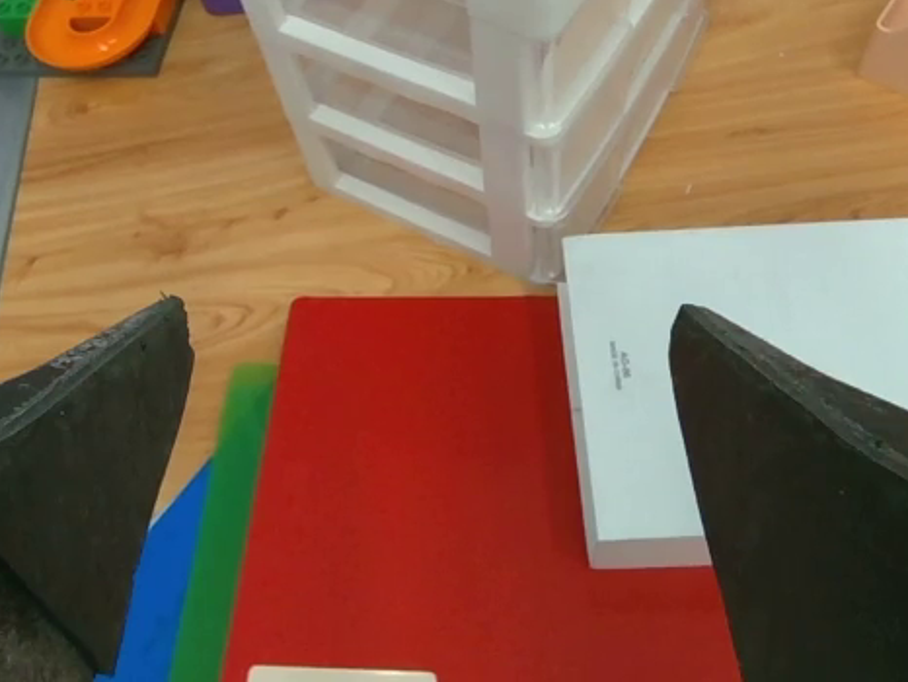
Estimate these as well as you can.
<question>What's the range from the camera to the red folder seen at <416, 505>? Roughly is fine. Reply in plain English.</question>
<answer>The red folder seen at <416, 505> sits 395 mm from the camera.</answer>
